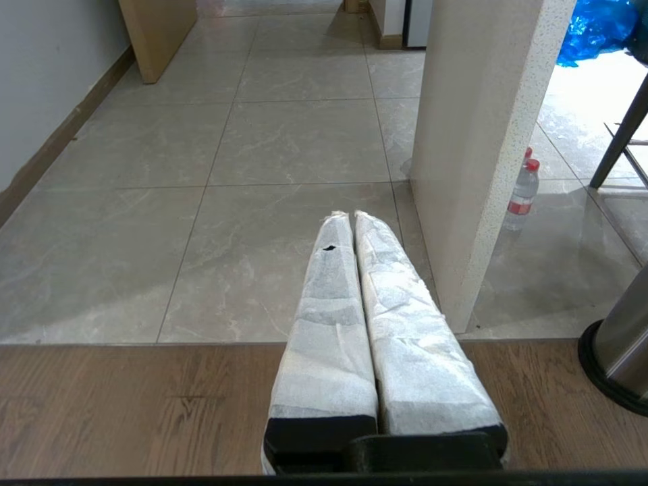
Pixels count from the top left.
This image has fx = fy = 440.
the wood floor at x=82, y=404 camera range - 35 inches
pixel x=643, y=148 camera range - 62 inches
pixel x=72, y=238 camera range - 50 inches
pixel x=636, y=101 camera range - 47 inches
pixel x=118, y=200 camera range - 56 inches
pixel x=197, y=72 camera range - 85 inches
